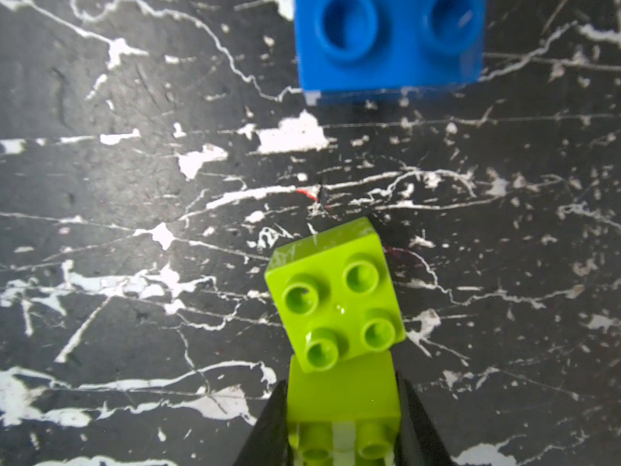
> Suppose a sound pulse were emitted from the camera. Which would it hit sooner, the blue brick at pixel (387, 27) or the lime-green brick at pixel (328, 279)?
The blue brick
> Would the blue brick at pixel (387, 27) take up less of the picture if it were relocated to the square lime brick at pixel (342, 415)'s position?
Yes
